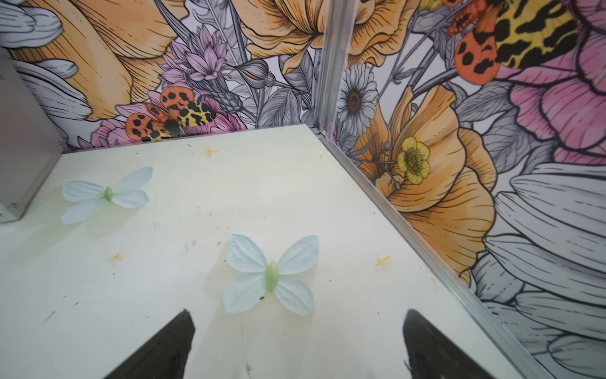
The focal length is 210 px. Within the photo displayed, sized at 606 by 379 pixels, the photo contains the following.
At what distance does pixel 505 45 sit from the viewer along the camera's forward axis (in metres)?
0.20

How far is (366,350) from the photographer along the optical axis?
181 millimetres

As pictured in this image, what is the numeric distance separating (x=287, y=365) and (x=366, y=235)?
0.518 ft

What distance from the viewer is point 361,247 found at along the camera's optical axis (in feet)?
0.83

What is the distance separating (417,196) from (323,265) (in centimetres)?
19.2

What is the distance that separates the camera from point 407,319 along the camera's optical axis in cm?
9.0

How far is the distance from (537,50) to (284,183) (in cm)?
28.0

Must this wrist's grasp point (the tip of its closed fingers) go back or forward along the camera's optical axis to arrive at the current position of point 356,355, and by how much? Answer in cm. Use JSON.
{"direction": "forward", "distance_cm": 8.3}

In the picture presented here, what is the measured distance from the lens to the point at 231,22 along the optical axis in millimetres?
346

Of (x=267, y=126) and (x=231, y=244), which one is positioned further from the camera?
(x=267, y=126)

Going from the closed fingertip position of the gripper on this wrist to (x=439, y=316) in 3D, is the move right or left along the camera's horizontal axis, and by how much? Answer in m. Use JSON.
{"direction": "right", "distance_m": 0.138}

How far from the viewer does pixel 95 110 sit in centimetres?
35.2

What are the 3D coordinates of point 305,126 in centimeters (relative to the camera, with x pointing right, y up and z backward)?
(1.5, 13.8, -44.0)

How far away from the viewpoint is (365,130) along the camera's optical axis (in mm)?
403

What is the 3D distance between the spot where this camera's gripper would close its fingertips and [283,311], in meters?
0.11

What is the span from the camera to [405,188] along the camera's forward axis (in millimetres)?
342

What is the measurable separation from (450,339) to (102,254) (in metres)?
0.35

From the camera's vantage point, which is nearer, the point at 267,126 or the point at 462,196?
the point at 462,196

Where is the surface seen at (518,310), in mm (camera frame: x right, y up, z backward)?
(242, -114, -231)

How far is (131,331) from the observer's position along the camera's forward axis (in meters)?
0.18

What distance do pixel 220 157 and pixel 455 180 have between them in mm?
338

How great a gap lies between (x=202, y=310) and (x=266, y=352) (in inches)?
2.65

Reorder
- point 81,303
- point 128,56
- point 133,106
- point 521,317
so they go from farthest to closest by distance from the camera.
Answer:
point 133,106 > point 128,56 > point 521,317 > point 81,303

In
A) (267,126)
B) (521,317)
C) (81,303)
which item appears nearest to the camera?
(81,303)

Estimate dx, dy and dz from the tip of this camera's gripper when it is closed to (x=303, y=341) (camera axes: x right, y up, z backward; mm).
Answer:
(5, -64, -87)

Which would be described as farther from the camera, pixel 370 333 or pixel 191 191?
pixel 191 191

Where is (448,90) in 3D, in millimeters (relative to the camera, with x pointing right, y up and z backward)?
(177, 118, -249)
